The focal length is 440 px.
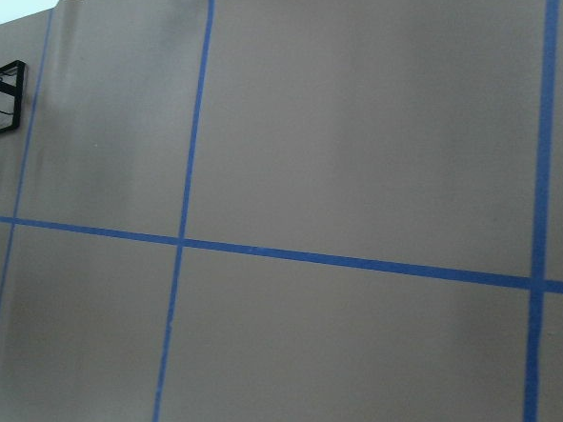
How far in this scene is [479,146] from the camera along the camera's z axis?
15.87 inches

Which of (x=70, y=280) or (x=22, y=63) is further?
(x=22, y=63)

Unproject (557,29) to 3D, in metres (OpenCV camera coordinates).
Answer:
(0.240, -0.158, 0.387)

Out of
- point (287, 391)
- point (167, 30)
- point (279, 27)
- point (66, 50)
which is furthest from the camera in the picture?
point (66, 50)

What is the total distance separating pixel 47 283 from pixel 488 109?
665 millimetres

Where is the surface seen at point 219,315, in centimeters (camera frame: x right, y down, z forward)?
(-7.3, 12.4, 51.6)

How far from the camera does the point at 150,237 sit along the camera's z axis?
1.946 feet

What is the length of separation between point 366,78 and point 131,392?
1.588 feet

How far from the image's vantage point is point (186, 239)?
0.56 metres

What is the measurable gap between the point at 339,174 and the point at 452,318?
7.03 inches

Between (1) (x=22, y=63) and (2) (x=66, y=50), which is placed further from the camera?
(1) (x=22, y=63)

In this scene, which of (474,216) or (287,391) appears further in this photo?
(287,391)

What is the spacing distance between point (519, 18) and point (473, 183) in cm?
15.6

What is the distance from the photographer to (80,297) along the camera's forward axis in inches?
25.49

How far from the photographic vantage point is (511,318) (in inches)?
14.54

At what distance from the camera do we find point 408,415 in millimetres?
396

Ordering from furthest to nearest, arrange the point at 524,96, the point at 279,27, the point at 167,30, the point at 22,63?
the point at 22,63 → the point at 167,30 → the point at 279,27 → the point at 524,96

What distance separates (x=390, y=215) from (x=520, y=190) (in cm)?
11.4

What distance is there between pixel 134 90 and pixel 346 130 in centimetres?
35.8

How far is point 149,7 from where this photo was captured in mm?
671

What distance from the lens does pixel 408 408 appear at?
0.40m

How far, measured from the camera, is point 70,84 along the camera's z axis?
74.3 centimetres

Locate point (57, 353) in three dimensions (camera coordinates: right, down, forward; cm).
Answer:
(-33.8, 21.6, 65.4)
